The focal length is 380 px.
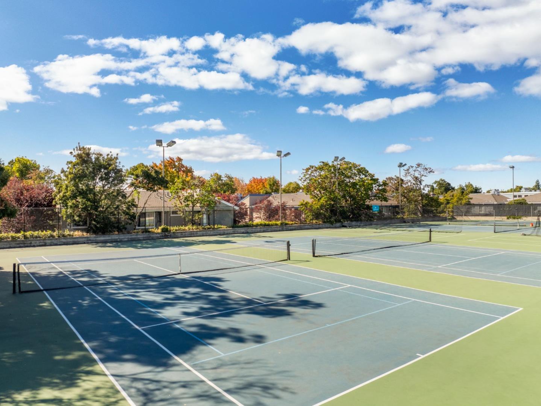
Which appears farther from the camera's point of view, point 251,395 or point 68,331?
point 68,331

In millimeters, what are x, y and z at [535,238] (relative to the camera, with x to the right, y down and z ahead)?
(19898, 2671, 28223)

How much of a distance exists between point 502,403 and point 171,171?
6277cm

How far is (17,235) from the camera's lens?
2360cm

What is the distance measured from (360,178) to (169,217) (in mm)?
22144

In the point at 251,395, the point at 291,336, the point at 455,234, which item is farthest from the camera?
the point at 455,234

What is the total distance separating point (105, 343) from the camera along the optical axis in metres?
7.36

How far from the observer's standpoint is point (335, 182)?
42.7 meters

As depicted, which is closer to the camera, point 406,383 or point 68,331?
point 406,383

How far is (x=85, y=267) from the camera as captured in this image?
1588 centimetres

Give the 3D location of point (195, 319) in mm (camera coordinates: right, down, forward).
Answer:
(-1742, 2725, 8805)

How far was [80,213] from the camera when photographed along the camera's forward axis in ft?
86.1

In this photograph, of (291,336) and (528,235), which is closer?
(291,336)

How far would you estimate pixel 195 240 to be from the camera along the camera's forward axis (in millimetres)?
27925

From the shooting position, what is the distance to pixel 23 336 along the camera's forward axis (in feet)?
25.4

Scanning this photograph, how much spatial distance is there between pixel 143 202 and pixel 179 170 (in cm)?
3321

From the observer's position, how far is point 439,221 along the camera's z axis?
5208 centimetres

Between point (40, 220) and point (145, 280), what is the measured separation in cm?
1771

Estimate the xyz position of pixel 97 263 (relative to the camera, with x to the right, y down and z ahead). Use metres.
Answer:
(-7.82, 2.74, 17.05)

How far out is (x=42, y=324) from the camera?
8526mm

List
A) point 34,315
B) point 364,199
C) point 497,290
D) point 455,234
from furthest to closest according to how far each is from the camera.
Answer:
point 364,199
point 455,234
point 497,290
point 34,315

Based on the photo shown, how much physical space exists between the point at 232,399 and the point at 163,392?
1024 mm

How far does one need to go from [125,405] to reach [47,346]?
122 inches
